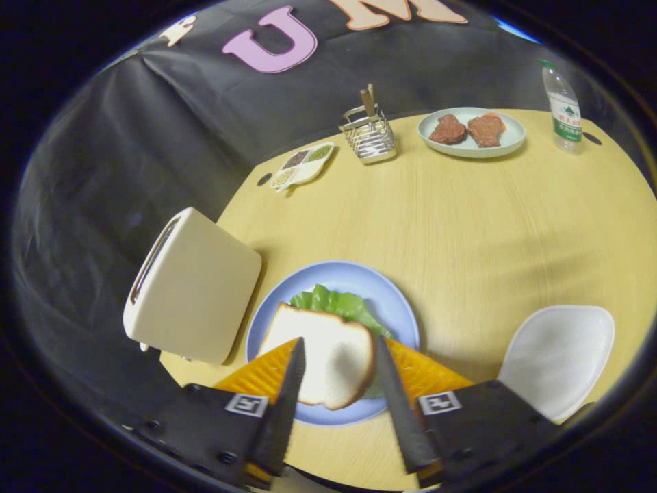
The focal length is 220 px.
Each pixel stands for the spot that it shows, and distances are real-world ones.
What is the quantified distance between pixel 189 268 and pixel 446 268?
0.312m

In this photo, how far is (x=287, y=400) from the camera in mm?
74

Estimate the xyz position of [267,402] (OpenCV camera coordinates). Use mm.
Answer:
(-25, 67, 63)

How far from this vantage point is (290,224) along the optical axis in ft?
1.331

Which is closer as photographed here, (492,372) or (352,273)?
(492,372)

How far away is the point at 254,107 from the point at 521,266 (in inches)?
35.69

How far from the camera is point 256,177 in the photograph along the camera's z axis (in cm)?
70.6

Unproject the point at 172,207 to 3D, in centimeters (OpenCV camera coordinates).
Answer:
(-59.0, -17.4, 68.3)

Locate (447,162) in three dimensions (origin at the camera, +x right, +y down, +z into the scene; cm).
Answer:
(18.7, -15.7, 30.0)

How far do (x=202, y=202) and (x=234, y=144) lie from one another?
31.1 centimetres

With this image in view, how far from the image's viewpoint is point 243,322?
31.7 centimetres

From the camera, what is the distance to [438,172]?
0.978 feet

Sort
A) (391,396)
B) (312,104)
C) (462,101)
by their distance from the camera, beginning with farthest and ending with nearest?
(312,104), (462,101), (391,396)

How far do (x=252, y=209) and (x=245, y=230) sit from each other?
8.1 centimetres

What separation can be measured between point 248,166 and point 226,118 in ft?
0.948

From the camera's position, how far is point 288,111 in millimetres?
645

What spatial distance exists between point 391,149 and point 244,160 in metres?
0.752

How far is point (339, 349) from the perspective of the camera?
15.5 centimetres

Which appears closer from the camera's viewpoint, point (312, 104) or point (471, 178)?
point (471, 178)

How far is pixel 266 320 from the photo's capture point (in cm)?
26.7

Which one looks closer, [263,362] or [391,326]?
[263,362]

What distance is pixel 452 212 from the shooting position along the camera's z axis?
248mm

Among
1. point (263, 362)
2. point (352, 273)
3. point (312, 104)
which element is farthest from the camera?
point (312, 104)
